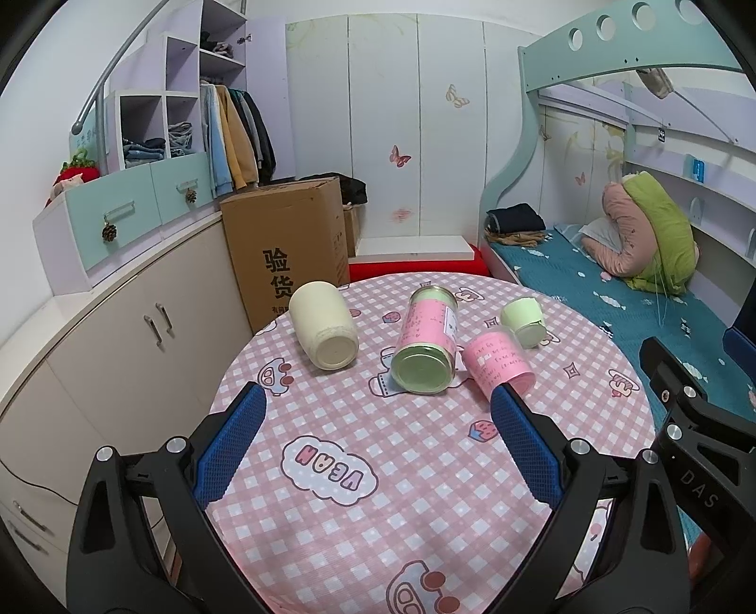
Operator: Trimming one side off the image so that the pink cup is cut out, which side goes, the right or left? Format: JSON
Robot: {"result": "right"}
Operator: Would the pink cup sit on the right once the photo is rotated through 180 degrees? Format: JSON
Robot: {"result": "no"}
